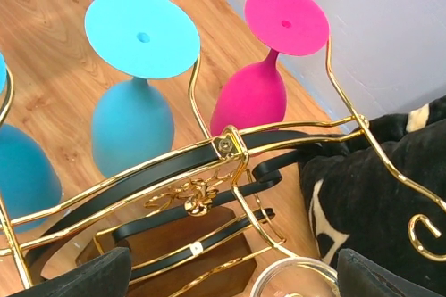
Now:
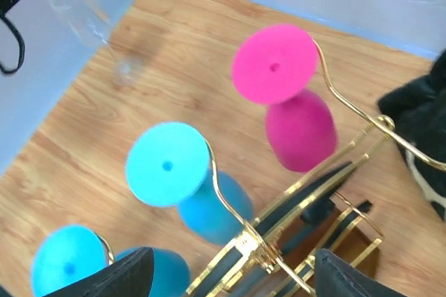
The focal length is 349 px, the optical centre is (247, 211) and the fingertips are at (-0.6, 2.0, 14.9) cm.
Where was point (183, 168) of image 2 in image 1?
[163, 50]
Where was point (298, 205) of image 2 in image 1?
[283, 141]
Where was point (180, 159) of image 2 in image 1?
[164, 40]
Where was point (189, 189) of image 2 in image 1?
[157, 72]
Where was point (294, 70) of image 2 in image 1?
[304, 34]
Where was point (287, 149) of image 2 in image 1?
[237, 116]
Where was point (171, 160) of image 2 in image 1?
[152, 35]
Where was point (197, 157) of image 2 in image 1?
[185, 50]
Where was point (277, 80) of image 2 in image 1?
[285, 34]
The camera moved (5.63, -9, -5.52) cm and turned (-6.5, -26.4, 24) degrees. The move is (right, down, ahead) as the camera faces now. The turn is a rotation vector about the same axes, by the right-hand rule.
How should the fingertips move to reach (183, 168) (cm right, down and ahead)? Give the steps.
Match in image 1: (163, 50)
Lens distortion: small
Corrected for the turn = (163, 50) rotated by (6.5, 26.4, -24) degrees = (254, 25)
Disparity in y = 25 − 168 = -143 px
Pixels from centre = 25 − 211 = -186 px
Depth = (focal length × move down − pixels from centre × move ahead) / disparity = (349 × (-9) − (-186) × (-5.52)) / (-143) = (-3141 − 1026.72) / (-143) = -4167.72 / (-143) = 29.1 cm
Right of the camera = (x − centre x) × depth / focal length = (183 − 247) × 29.1 / 349 = -5.3 cm
Down from the camera = (y − centre y) × depth / focal length = (168 − 211) × 29.1 / 349 = -3.6 cm
Offset = (right, down, depth) − fingertips = (-5.3, -3.6, 29.1) − (-0.6, 2.0, 14.9) = (-4.7, -5.6, 14.2) cm
Would the fingertips close on that exact spot? no
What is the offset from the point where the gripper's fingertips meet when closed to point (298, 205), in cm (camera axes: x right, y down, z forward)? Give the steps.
Match in image 1: (283, 141)
Lens distortion: small
Corrected for the turn = (283, 141) rotated by (6.5, 26.4, -24) degrees = (416, 37)
Disparity in y = 37 − 205 = -168 px
Pixels from centre = 37 − 211 = -174 px
Depth = (focal length × move down − pixels from centre × move ahead) / disparity = (349 × (-9) − (-174) × (-5.52)) / (-168) = (-3141 − 960.48) / (-168) = -4101.48 / (-168) = 24.4 cm
Right of the camera = (x − centre x) × depth / focal length = (298 − 247) × 24.4 / 349 = 3.6 cm
Down from the camera = (y − centre y) × depth / focal length = (205 − 211) × 24.4 / 349 = -0.4 cm
Offset = (right, down, depth) − fingertips = (3.6, -0.4, 24.4) − (-0.6, 2.0, 14.9) = (4.2, -2.4, 9.5) cm
Would the fingertips close on that exact spot? no
